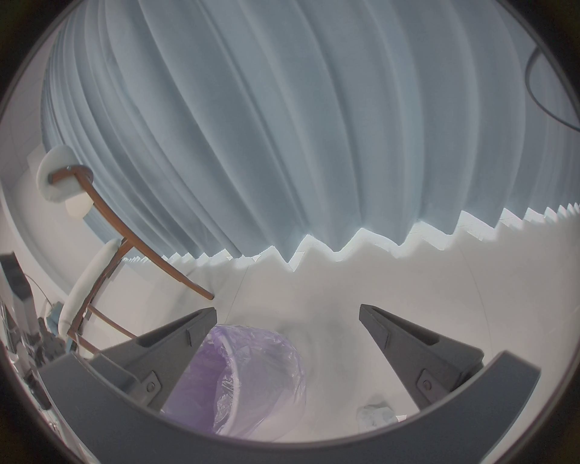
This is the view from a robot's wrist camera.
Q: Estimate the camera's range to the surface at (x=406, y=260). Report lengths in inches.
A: About 16.0 inches.
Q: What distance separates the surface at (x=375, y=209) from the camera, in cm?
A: About 42.6 centimeters.
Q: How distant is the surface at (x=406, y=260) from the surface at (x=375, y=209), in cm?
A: About 18.9 centimeters.
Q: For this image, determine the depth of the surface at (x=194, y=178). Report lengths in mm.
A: About 425 millimeters.
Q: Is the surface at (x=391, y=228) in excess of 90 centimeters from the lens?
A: No.
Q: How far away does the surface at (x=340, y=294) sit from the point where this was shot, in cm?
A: About 42.5 centimeters.
